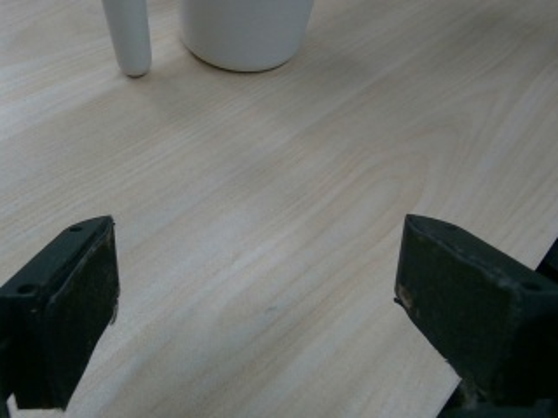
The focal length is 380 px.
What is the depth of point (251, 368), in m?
0.123
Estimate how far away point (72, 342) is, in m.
0.072
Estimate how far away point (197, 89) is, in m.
0.195
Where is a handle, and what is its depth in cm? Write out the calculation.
Pixel: (129, 21)
Opposite edges: (113, 39), (149, 34)
Size in pixels = sqrt((149 - 113)^2 + (39 - 34)^2) = 36 px
Actual size: about 1.7 cm
Depth = focal length * actual size / size in pixels = 380 * 1.7 / 36 = 17.9 cm
